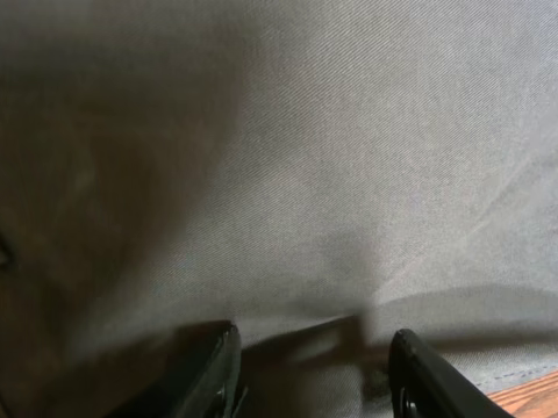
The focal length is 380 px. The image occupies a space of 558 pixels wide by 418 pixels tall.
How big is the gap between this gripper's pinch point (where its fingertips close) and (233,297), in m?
0.024

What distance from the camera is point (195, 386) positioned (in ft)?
0.215

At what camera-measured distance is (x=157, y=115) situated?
0.284 feet

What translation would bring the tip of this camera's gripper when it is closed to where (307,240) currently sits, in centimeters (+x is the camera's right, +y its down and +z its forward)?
(-0.1, -2.6, 0.4)

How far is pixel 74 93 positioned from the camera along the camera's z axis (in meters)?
0.084

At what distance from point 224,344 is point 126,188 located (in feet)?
0.135

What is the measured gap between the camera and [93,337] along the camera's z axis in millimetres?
92

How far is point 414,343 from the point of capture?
3.09 inches

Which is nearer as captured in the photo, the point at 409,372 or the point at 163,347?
the point at 409,372

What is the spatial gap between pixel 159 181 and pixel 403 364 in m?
0.067

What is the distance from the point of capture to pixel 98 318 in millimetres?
92

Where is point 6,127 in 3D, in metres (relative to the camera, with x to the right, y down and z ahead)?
(-0.056, -0.017, 0.083)

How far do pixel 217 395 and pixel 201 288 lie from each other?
1.03 inches

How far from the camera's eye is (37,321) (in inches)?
3.52

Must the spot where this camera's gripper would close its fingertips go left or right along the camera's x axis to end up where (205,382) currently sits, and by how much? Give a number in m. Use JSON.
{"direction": "left", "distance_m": 0.022}

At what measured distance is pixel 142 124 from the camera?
0.285 ft

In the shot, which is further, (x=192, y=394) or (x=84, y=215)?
(x=84, y=215)

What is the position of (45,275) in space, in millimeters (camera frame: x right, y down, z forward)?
(-51, 15, 89)

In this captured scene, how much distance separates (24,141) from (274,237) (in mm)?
58

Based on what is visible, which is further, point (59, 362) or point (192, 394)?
point (59, 362)

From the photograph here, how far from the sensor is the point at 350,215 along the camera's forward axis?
0.325 ft

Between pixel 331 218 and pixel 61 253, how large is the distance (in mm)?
63

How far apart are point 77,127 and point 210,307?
0.169 ft

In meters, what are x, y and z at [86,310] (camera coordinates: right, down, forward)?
(-0.044, 0.023, 0.091)
